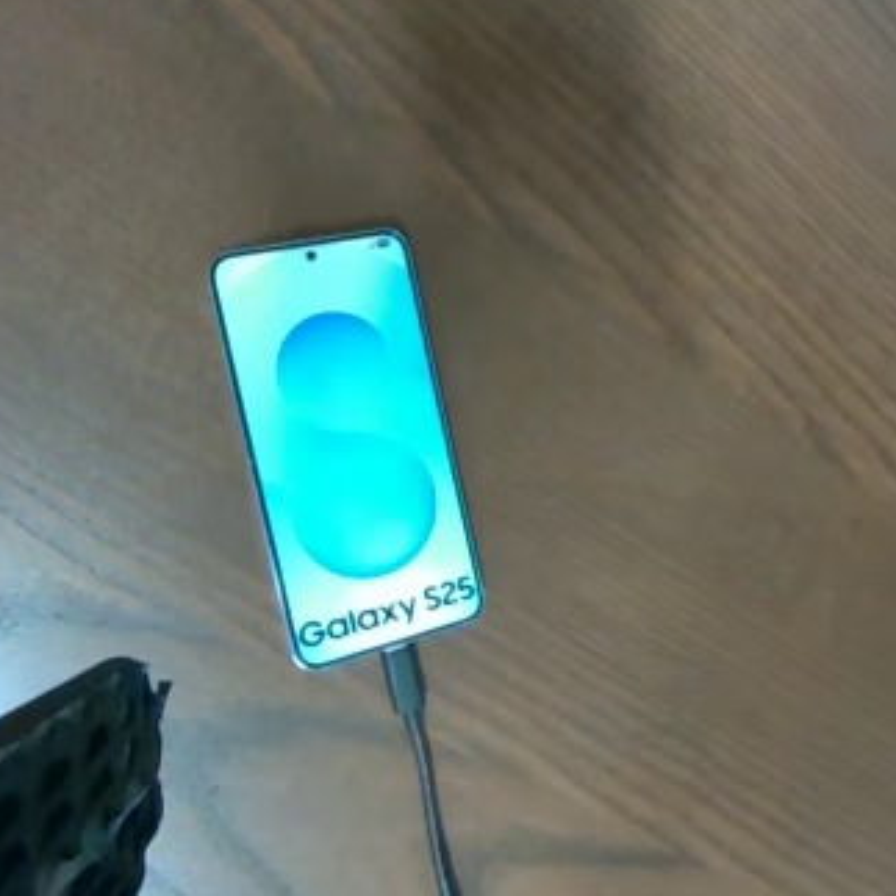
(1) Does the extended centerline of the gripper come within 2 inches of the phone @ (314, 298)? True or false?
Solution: False.
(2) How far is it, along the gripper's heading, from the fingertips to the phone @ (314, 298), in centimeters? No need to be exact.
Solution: Roughly 22 centimeters.
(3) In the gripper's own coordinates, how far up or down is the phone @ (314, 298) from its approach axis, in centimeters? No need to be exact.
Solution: Down 3 centimeters.
